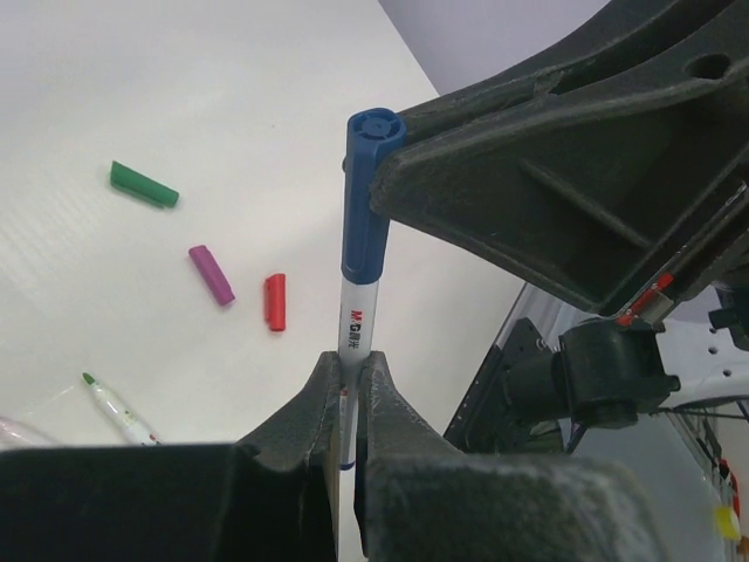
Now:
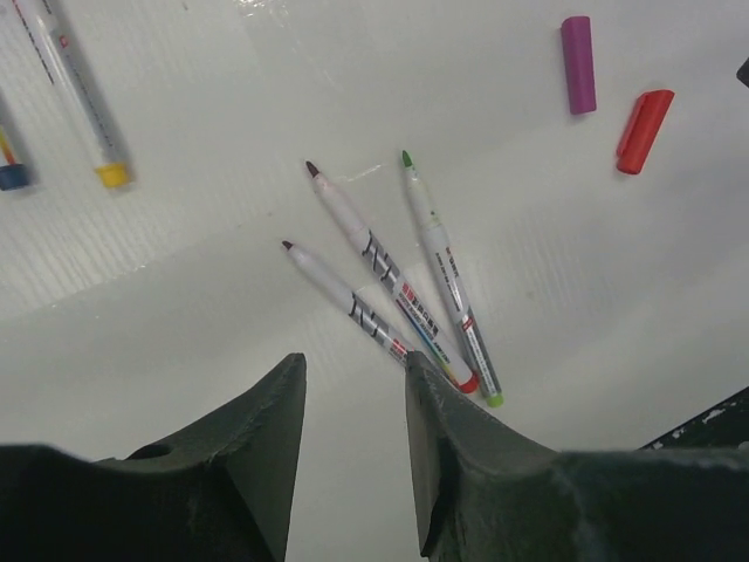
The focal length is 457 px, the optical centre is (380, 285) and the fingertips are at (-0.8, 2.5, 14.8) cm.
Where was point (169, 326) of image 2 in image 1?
out of view
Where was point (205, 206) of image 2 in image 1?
out of view
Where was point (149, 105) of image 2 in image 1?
out of view
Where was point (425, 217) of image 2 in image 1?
[119, 417]
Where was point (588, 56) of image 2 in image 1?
[214, 268]
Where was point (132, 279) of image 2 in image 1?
out of view
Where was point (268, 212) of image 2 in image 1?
out of view
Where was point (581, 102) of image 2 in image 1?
[222, 296]
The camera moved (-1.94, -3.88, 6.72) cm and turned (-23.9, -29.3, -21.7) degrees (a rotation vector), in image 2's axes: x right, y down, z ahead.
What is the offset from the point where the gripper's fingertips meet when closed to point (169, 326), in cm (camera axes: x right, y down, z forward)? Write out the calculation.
Match in image 1: out of view, so can't triangulate
Depth by eye ≈ 19.3 cm
Right of the camera = (x − centre x) × depth / focal length = (169 − 380) × 19.3 / 457 = -8.9 cm
Down from the camera = (y − centre y) × depth / focal length = (326 − 285) × 19.3 / 457 = 1.7 cm
Offset = (right, down, depth) − fingertips = (-8.9, 1.7, 19.3) − (-0.8, 2.5, 14.8) = (-8.1, -0.8, 4.5) cm
Between the fingers? no
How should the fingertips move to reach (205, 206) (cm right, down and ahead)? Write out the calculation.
Match in image 1: out of view, so can't triangulate
Depth by eye ≈ 18.7 cm
Right of the camera = (x − centre x) × depth / focal length = (205 − 380) × 18.7 / 457 = -7.2 cm
Down from the camera = (y − centre y) × depth / focal length = (206 − 285) × 18.7 / 457 = -3.2 cm
Offset = (right, down, depth) − fingertips = (-7.2, -3.2, 18.7) − (-0.8, 2.5, 14.8) = (-6.4, -5.7, 3.9) cm
Between the fingers? no
